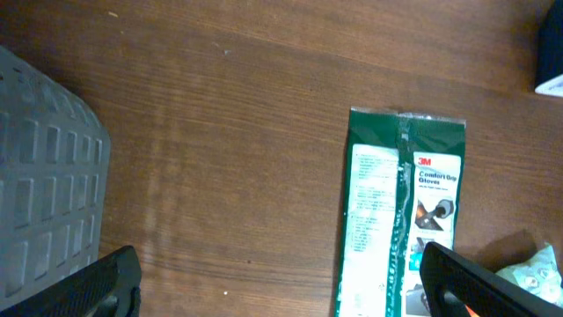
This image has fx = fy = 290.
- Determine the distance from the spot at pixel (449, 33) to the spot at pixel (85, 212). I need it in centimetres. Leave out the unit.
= 44.7
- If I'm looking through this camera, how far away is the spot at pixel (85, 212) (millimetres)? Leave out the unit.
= 261
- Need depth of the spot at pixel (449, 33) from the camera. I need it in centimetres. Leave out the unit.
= 35.0
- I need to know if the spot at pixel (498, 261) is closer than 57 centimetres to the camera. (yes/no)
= Yes
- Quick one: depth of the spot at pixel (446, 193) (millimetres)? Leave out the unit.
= 324
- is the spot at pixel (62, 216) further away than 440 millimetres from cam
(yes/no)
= No
